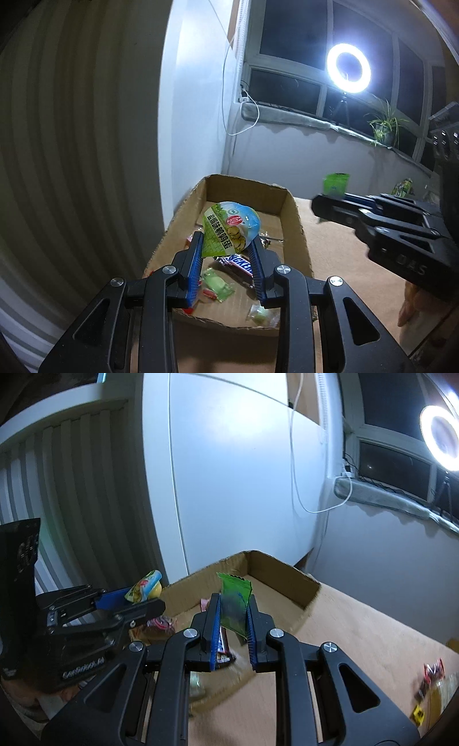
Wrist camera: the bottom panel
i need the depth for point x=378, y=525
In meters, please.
Roughly 0.484 meters from the viewpoint.
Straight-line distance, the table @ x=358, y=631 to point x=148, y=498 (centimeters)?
Around 37.9 centimeters, point to point.
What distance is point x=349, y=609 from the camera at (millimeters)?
It's about 267 millimeters away.
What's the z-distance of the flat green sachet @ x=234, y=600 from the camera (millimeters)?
Somewhere near 106 millimeters.
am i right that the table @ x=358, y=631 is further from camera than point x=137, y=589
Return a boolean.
true
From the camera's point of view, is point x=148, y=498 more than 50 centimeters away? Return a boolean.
false
